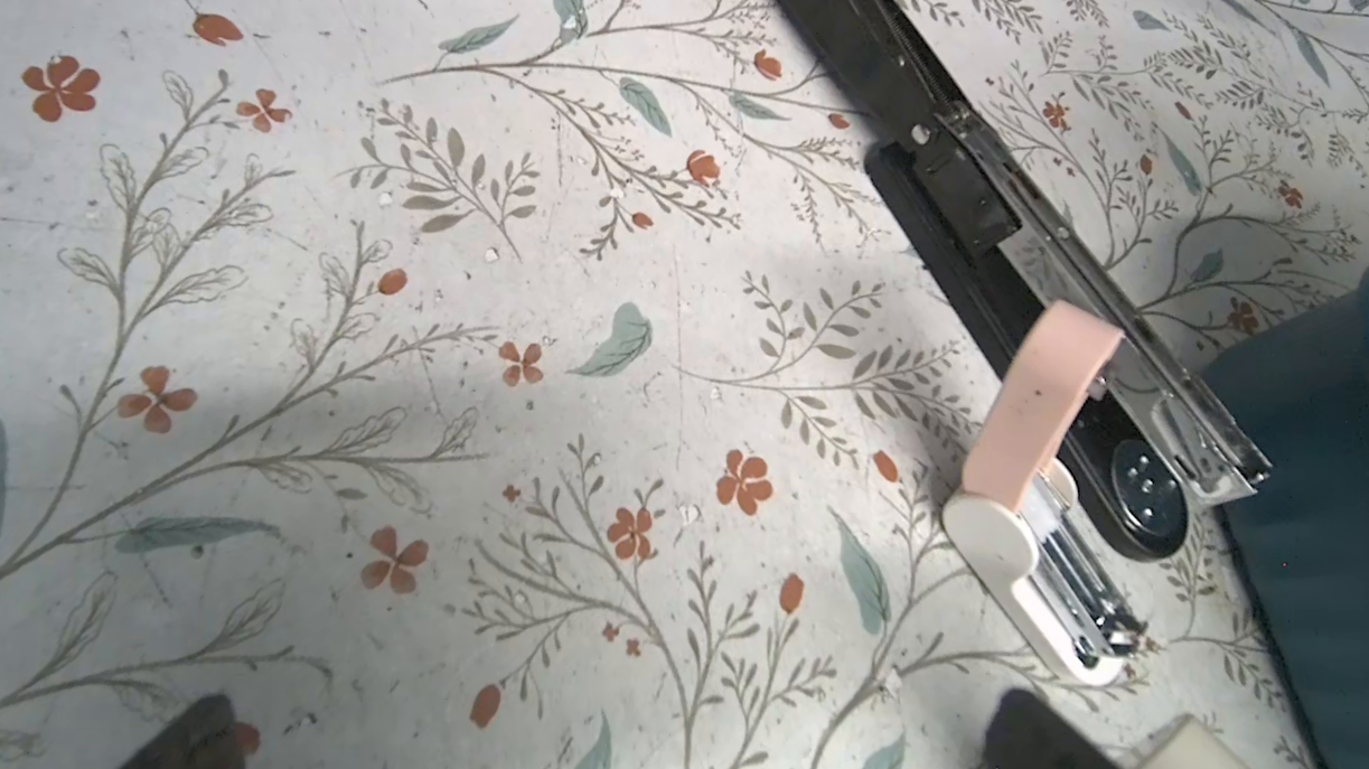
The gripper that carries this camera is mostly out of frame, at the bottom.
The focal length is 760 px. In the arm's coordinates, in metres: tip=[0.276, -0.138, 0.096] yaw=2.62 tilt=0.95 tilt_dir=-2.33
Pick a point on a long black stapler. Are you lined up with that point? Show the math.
Long black stapler: pixel (931, 146)
Going straight down, the gripper lands at: (488, 719)
Offset right in the image ~ 0.133 m
Offset up in the image ~ 0.156 m
Image right, in the arm's axes = (cos(yaw), sin(yaw)) = (cos(2.62), sin(2.62)) = (-0.867, 0.498)
Image up, in the arm's axes = (-sin(yaw), cos(yaw)) = (-0.498, -0.867)
Move = offset right * image right + offset up * image up = 0.133 * (-0.867, 0.498) + 0.156 * (-0.498, -0.867) = (-0.193, -0.069) m
Goal = tip + move = (0.276, -0.138) + (-0.193, -0.069) = (0.083, -0.207) m
Length of the move = sqrt((-0.193)**2 + (-0.069)**2) = 0.205 m
Lined up (within 0.02 m)? 0.205 >= 0.02, so no
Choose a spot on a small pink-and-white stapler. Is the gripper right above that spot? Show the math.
Small pink-and-white stapler: pixel (1038, 493)
Going straight down, the gripper lands at: (488, 719)
Offset right in the image ~ 0.148 m
Offset up in the image ~ 0.052 m
Image right, in the arm's axes = (cos(yaw), sin(yaw)) = (cos(2.62), sin(2.62)) = (-0.867, 0.498)
Image up, in the arm's axes = (-sin(yaw), cos(yaw)) = (-0.498, -0.867)
Move = offset right * image right + offset up * image up = 0.148 * (-0.867, 0.498) + 0.052 * (-0.498, -0.867) = (-0.154, 0.029) m
Goal = tip + move = (0.276, -0.138) + (-0.154, 0.029) = (0.122, -0.109) m
Length of the move = sqrt((-0.154)**2 + 0.029**2) = 0.157 m
Lined up (within 0.02 m)? 0.157 >= 0.02, so no
